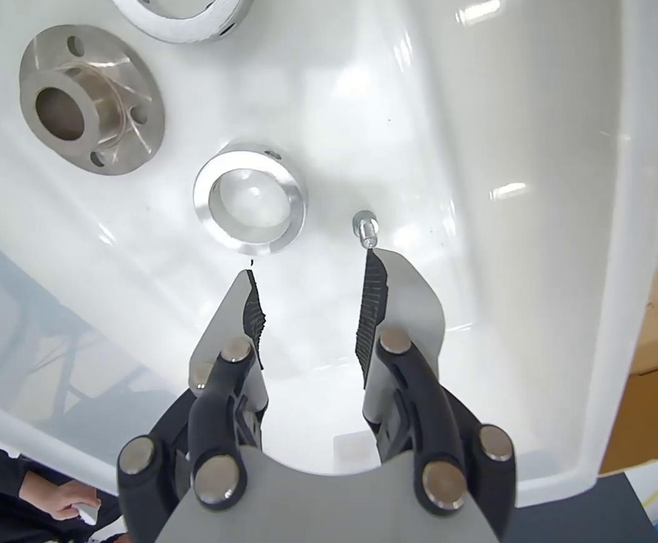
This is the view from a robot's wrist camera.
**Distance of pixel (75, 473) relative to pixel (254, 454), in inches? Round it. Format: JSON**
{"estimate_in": 4}

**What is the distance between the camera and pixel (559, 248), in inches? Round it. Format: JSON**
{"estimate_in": 6}

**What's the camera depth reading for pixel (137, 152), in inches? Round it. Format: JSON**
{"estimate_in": 5}

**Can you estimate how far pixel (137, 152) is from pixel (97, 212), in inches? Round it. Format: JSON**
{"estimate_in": 2}

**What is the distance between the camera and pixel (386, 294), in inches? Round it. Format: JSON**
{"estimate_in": 4}

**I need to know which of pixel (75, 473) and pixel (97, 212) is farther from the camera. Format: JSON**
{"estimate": "pixel (97, 212)"}

